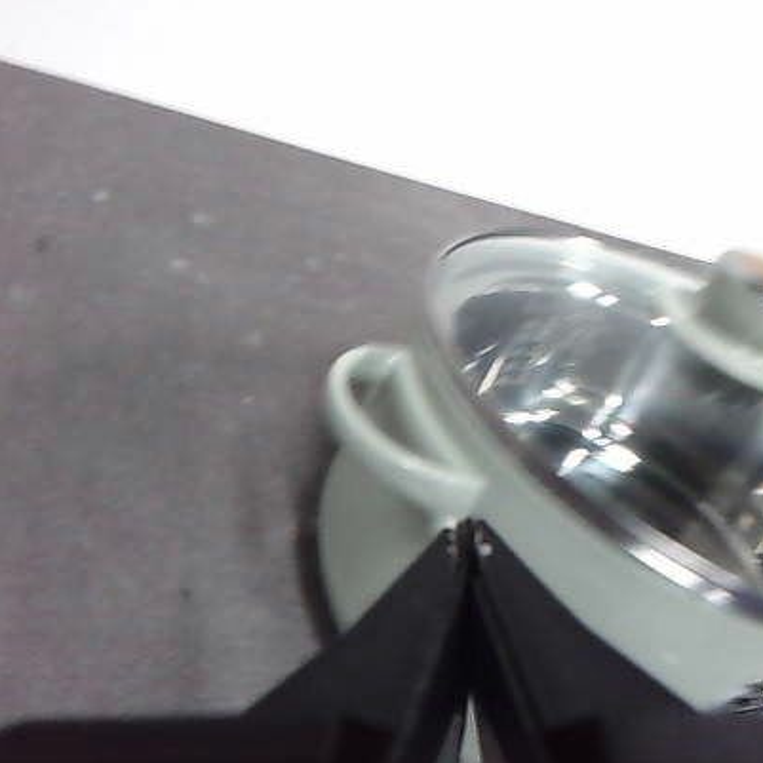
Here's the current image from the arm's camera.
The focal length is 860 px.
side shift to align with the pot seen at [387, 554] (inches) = 1 to the left
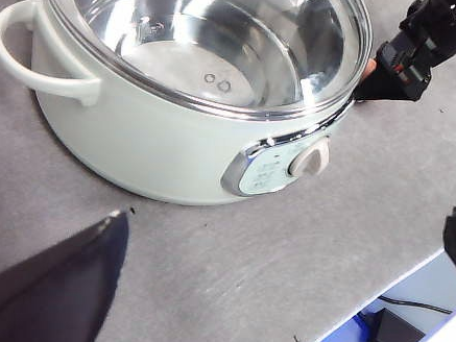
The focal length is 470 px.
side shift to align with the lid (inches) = 3 to the left
